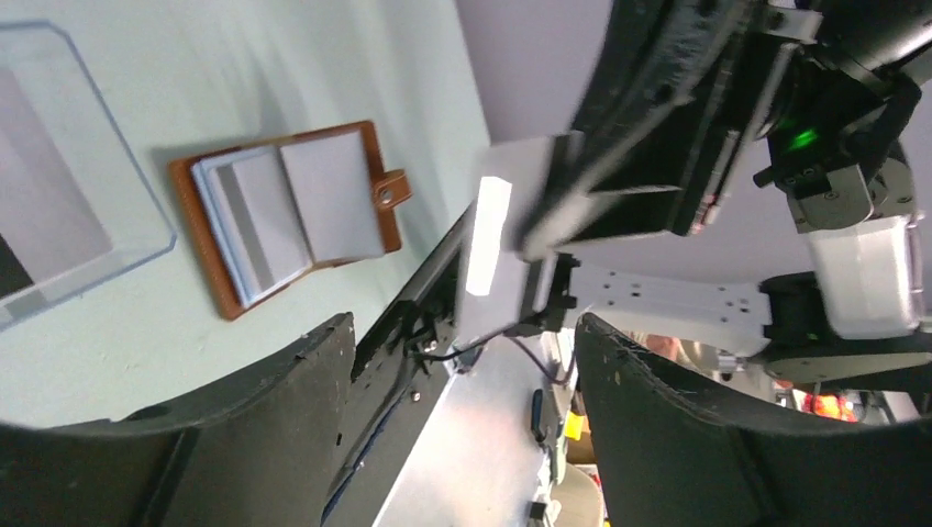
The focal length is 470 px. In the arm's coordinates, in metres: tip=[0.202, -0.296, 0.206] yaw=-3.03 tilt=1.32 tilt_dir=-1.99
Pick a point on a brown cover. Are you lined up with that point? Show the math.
Brown cover: at (389, 181)
Spot straight below the gripper: (108, 324)
Gap right in the image ~ 0.143 m
Gap up in the image ~ 0.104 m
Image right, in the arm's axes = (cos(yaw), sin(yaw)) = (cos(-3.03), sin(-3.03)) = (-0.994, -0.111)
Image up, in the arm's axes = (-sin(yaw), cos(yaw)) = (0.111, -0.994)
Move = gap right * image right + gap up * image up = 0.143 * (-0.994, -0.111) + 0.104 * (0.111, -0.994) = (-0.131, -0.119) m
New position = tip + move = (0.202, -0.296) + (-0.131, -0.119) = (0.071, -0.415) m
Length of the move = sqrt((-0.131)**2 + (-0.119)**2) = 0.177 m
Lined up (within 0.02 m)? 0.177 >= 0.02, so no
